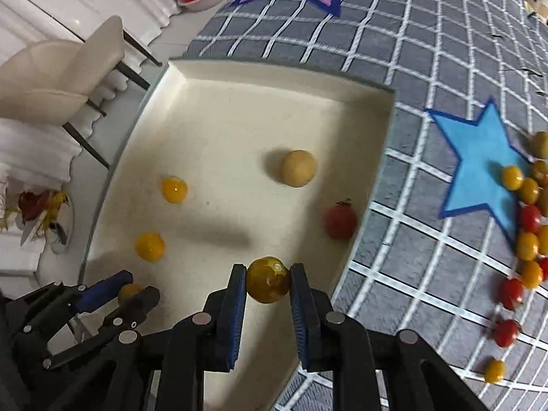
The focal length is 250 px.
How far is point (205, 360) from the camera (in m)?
0.063
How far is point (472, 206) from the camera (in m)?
0.135
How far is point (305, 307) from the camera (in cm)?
8.3
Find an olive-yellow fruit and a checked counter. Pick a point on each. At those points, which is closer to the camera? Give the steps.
Olive-yellow fruit: at (268, 284), depth ≈ 11.1 cm
Checked counter: at (431, 39), depth ≈ 15.9 cm
Compare the depths: 11.1 < 15.9
Answer: olive-yellow fruit
